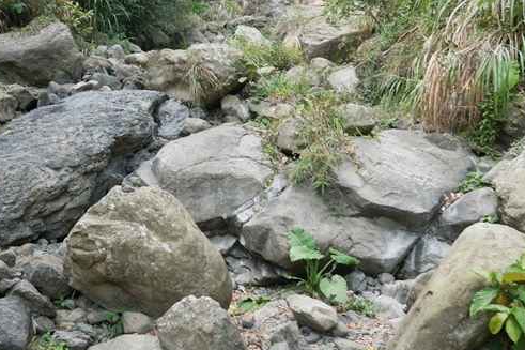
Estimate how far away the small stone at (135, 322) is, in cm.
347.7
